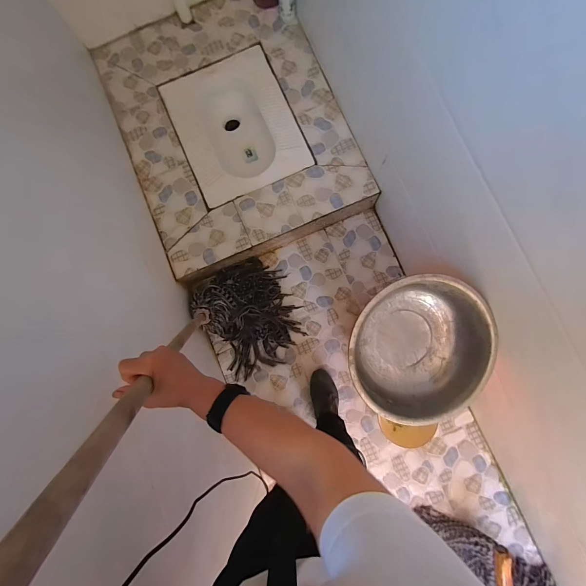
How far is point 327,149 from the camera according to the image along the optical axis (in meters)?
1.070

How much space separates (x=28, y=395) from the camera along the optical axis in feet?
1.373

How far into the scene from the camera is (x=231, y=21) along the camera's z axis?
114.2 centimetres

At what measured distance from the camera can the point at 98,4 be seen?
1052 mm

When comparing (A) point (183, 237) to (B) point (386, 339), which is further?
(A) point (183, 237)

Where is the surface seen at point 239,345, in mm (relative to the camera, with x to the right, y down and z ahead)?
(-207, 203, 1133)

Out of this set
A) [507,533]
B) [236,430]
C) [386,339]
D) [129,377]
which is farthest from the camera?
[507,533]

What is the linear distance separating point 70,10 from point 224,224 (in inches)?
36.53

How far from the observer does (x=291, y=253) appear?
116.6cm

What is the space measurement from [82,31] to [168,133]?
48.2 centimetres

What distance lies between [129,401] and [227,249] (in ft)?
2.559

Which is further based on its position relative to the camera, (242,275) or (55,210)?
(242,275)

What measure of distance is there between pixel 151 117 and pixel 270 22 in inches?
23.04

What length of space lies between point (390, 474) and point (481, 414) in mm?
379

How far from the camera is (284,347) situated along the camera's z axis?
1127 mm

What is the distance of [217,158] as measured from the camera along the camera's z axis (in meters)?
1.132

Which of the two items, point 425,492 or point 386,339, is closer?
point 386,339

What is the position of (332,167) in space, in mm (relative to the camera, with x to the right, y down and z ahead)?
(144, -453, 1061)

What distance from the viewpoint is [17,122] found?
0.571m

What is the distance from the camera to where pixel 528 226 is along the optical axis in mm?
551

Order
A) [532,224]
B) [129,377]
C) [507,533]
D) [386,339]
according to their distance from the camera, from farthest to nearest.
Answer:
1. [507,533]
2. [386,339]
3. [532,224]
4. [129,377]

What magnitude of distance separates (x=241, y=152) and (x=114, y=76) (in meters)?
0.555

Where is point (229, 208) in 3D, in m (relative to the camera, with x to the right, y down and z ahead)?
(-0.235, -0.311, 1.082)
